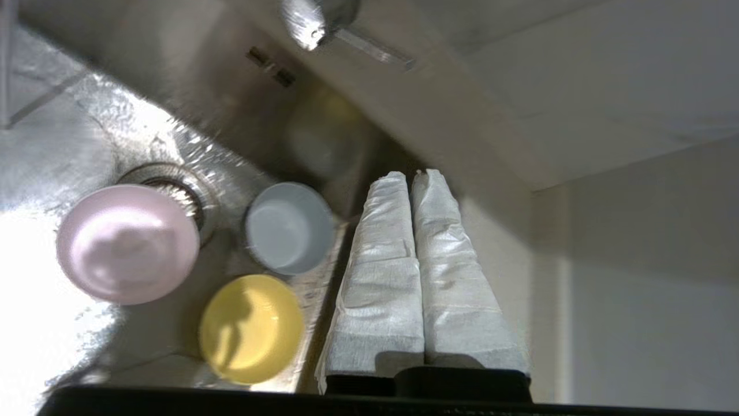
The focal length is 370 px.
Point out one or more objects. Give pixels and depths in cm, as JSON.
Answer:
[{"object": "pink bowl", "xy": [128, 242], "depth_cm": 40.8}, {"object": "blue-grey bowl", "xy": [288, 227], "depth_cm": 54.0}, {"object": "yellow-green bowl", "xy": [252, 329], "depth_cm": 46.7}]

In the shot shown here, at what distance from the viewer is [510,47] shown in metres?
0.415

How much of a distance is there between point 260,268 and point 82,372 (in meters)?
0.211

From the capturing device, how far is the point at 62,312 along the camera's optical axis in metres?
0.368

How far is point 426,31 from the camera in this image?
1.358 feet

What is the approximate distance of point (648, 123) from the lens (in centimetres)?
46.2

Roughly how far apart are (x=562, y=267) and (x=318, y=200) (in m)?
0.360

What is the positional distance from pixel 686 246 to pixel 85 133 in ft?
2.341

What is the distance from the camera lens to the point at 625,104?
1.465 feet

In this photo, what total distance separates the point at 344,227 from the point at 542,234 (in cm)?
30.0

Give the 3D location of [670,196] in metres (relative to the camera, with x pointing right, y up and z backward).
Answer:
(0.387, 0.016, -0.474)

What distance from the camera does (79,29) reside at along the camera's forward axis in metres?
0.385

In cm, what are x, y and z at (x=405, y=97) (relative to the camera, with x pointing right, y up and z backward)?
(3.9, 12.4, -41.4)

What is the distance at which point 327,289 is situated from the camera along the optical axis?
549mm

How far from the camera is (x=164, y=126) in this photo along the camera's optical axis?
47.5 centimetres

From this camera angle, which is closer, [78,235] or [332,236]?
[78,235]

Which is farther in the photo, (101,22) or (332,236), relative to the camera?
(332,236)
